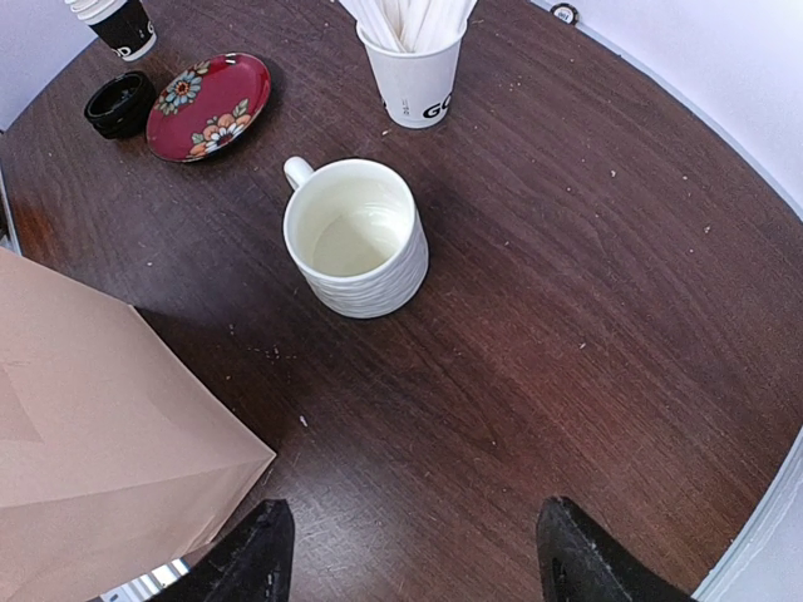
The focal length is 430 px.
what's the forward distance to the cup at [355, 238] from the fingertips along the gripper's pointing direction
27.1 cm
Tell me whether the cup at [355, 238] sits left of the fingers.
Yep
